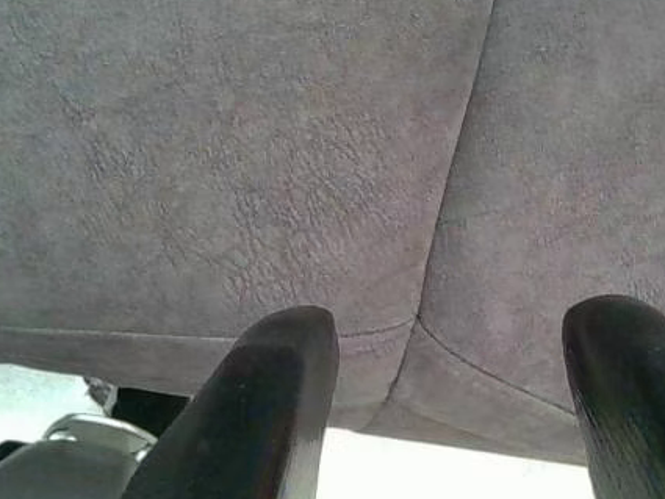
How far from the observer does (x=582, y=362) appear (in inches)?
3.42

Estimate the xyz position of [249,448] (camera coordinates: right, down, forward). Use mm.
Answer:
(-8, 19, 63)

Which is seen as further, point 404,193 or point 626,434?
point 404,193

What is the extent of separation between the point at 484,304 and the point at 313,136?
0.099 m

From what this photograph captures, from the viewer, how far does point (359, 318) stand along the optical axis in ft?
0.857

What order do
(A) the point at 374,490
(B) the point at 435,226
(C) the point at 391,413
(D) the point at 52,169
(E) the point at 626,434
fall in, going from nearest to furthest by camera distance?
(E) the point at 626,434
(D) the point at 52,169
(B) the point at 435,226
(C) the point at 391,413
(A) the point at 374,490

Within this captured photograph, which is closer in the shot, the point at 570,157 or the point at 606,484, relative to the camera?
the point at 606,484

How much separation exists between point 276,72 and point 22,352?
0.506ft

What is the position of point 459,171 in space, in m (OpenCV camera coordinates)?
(0.051, -0.032, 0.253)

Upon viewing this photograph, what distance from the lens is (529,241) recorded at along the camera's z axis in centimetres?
25.5

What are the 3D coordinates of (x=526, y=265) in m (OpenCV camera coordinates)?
(0.081, 0.006, 0.257)

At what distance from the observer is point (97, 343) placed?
260mm

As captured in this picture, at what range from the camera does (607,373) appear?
7.7 centimetres

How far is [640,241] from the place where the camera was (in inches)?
9.98

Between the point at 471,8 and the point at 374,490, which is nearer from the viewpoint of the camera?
the point at 471,8

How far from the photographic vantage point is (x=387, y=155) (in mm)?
244

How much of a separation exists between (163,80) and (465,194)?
0.120 metres

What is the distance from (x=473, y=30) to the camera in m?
0.250

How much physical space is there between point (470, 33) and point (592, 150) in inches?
2.70

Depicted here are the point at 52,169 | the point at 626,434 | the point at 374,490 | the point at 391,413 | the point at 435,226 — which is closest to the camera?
the point at 626,434

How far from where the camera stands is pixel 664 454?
0.198 ft

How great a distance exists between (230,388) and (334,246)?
6.97 inches

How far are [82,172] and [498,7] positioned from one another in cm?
16.9
